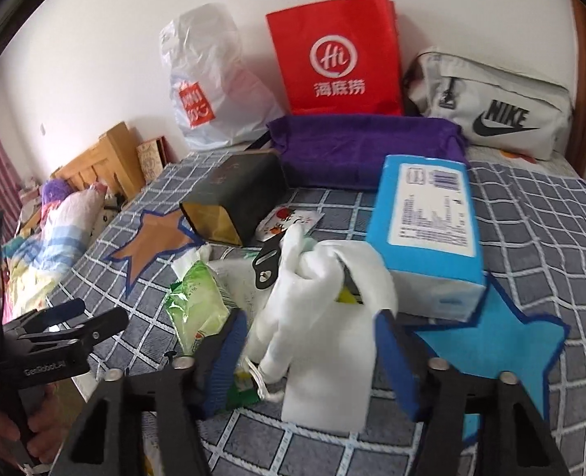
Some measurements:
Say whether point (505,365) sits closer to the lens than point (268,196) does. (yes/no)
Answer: yes
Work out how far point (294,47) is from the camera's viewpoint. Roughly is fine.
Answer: 38 cm
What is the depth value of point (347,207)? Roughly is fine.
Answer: 29 cm
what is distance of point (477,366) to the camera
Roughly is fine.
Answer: 13 cm
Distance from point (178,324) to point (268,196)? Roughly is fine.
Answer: 19 cm
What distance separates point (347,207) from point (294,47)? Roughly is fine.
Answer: 34 cm
